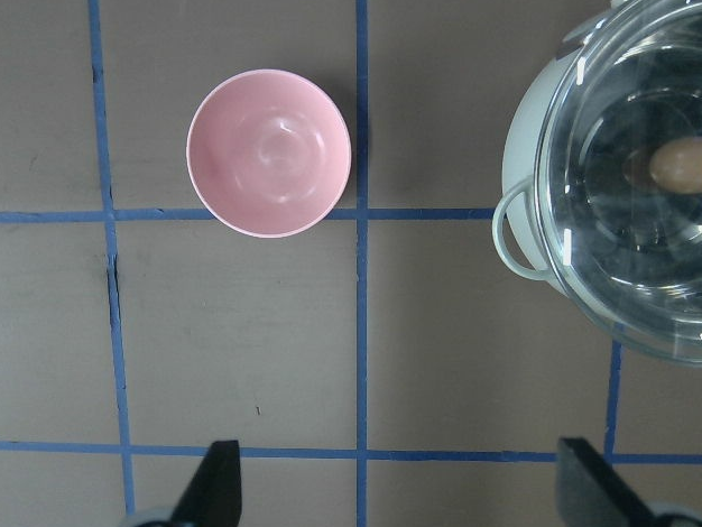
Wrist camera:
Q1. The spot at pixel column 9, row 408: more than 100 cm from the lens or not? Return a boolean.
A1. false

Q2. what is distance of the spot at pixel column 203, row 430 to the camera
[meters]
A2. 0.522 m

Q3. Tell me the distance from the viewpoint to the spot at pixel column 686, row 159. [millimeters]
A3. 382 mm

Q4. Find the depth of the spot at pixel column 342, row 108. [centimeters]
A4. 46.5 cm

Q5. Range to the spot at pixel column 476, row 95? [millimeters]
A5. 456 mm

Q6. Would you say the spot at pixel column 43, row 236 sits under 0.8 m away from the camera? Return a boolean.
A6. true

